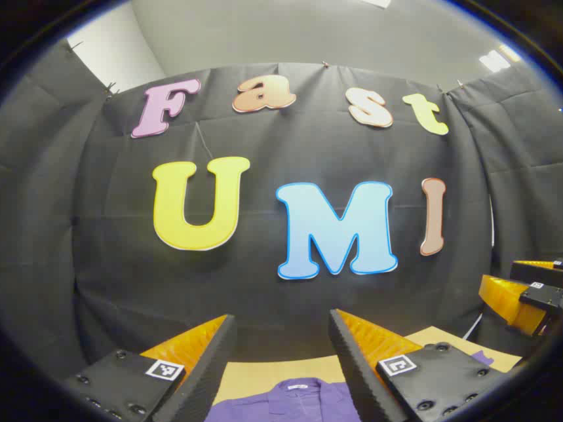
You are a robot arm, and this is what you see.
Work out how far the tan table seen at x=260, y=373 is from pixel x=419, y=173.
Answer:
About 968 mm apart.
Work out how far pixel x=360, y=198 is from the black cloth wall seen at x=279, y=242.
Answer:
About 295 mm apart.
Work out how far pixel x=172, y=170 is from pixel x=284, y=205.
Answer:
About 401 mm apart.
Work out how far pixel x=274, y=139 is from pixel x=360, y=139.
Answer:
About 298 mm apart.
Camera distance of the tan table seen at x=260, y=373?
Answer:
The camera is 475 mm from the tan table seen at x=260, y=373.
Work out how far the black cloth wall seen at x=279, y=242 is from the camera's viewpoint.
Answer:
Close to 615 mm.
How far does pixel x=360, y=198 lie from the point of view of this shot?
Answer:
It's 629 mm away.
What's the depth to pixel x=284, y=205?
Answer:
About 626 mm.
